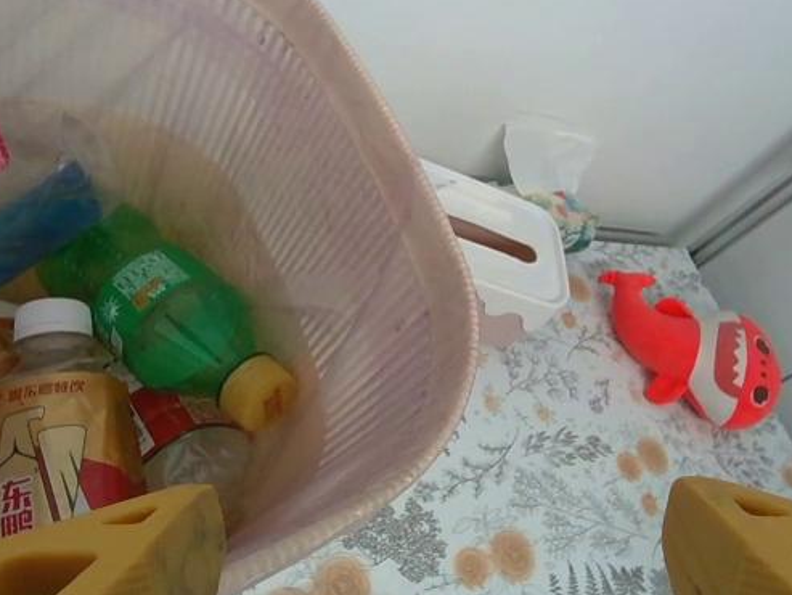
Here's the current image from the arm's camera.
Q: Which border of the image, left or right, is farther from the bottle at (171, 317)?
A: right
Q: For the shortest reach from an image edge to the bottle at (171, 317), should the arm enter from the right or left edge?
A: left
